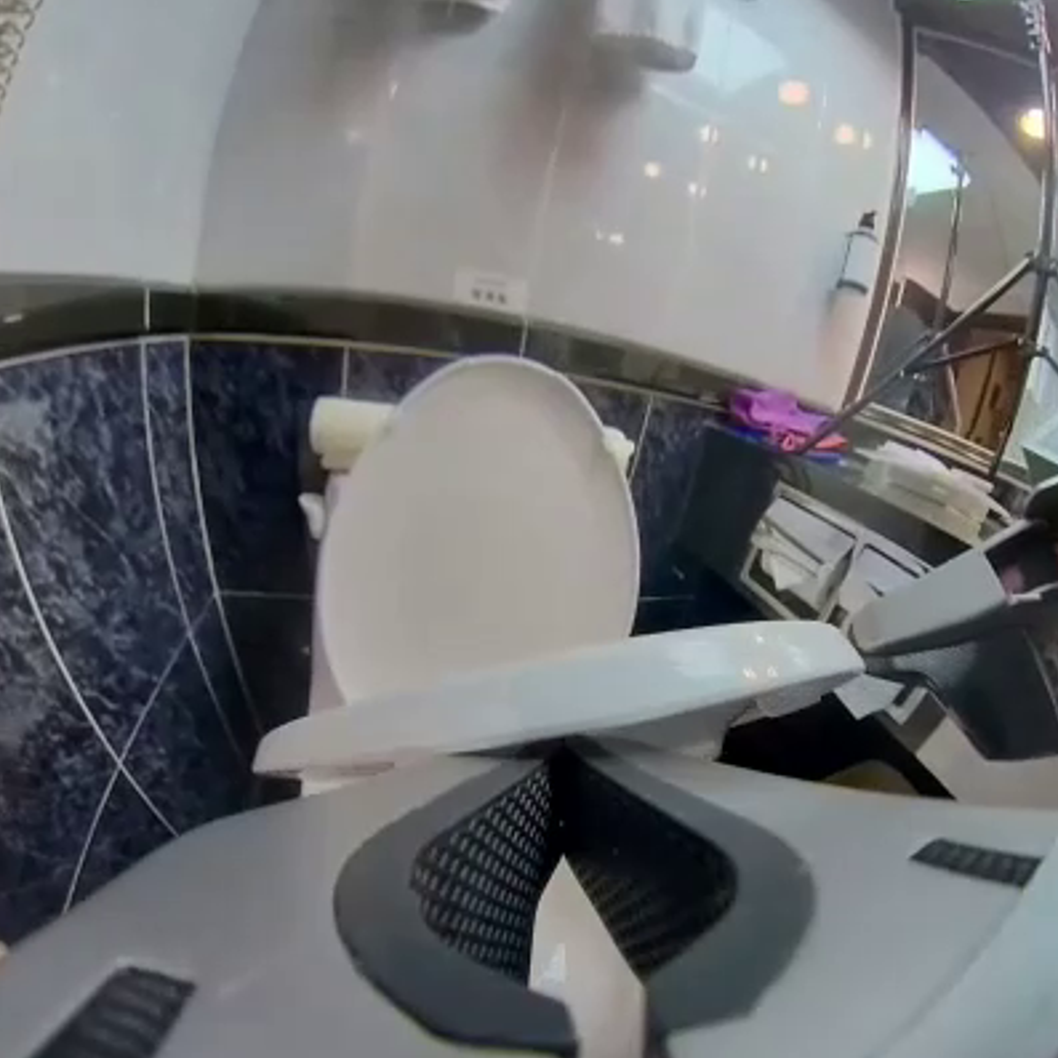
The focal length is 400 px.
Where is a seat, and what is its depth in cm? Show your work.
Location: (592, 683)
Opposite edges: (551, 653), (562, 738)
Size in the image = sqrt((562 - 551)**2 + (738 - 653)**2) = 86 px
Actual size ~ 2.1 cm
Distance = focal length * actual size / size in the image = 400 * 2.1 / 86 = 9.8 cm
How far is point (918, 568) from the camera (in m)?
0.348
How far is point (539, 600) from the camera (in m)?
0.451
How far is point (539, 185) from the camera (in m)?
0.444
